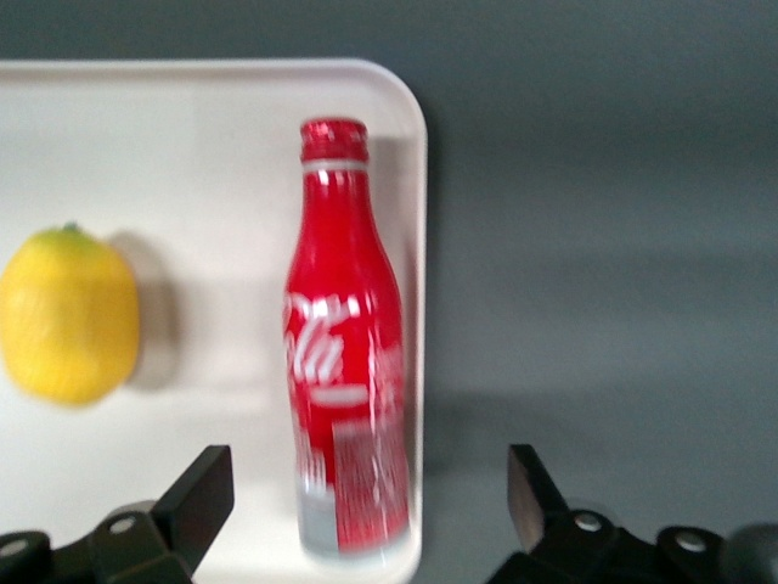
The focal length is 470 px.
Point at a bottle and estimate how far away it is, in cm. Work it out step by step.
Pixel: (342, 295)
Edges: (331, 118), (355, 557)
Apparent span = sqrt((355 - 331)^2 + (557 - 118)^2) = 440 px
Real span ≈ 18.5 cm
Distance from the camera = focal length * real span / apparent span = 470 * 18.5 / 440 = 19.8 cm
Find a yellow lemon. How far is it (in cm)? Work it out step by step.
Pixel: (68, 292)
Edges: (69, 224), (69, 403)
Apparent span = 403 - 224 = 179 px
Real span ≈ 8.0 cm
Distance from the camera = focal length * real span / apparent span = 470 * 8.0 / 179 = 21.0 cm
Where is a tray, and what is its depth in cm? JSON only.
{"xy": [172, 157], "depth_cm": 23.3}
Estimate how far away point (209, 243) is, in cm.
23.8
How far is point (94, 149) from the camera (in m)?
0.234
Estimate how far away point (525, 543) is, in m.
0.122
